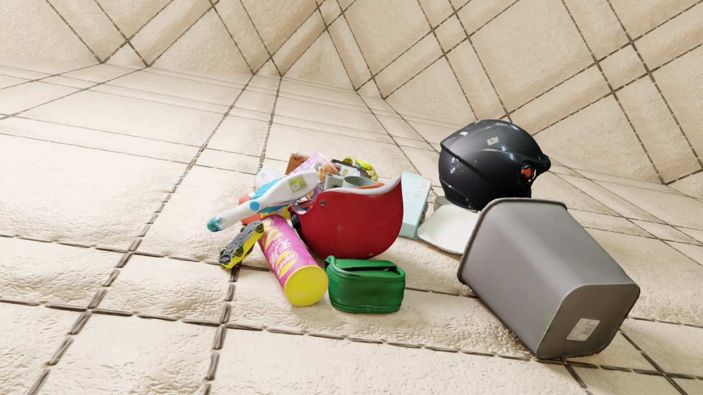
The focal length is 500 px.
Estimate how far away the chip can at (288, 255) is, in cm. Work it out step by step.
Edges: (269, 215), (315, 303)
Real size across the line of sight ~ 17.1 cm
Size in the image = sqrt((315 - 269)**2 + (303 - 215)**2) = 99 px
Distance = focal length * real size / size in the image = 500 * 17.1 / 99 = 86.4 cm
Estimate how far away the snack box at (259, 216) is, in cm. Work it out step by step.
Edges: (241, 220), (289, 214)
Real size across the line of sight ~ 10.2 cm
Size in the image = sqrt((289 - 241)**2 + (220 - 214)**2) = 48 px
Distance = focal length * real size / size in the image = 500 * 10.2 / 48 = 106.2 cm
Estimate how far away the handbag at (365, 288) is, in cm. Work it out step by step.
Edges: (328, 284), (405, 284)
Real size across the line of sight ~ 13.0 cm
Size in the image = 405 - 328 = 77 px
Distance = focal length * real size / size in the image = 500 * 13.0 / 77 = 84.4 cm
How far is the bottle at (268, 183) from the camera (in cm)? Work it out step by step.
Edges: (265, 168), (265, 215)
Real size across the line of sight ~ 11.0 cm
Size in the image = 215 - 168 = 47 px
Distance = focal length * real size / size in the image = 500 * 11.0 / 47 = 117.0 cm
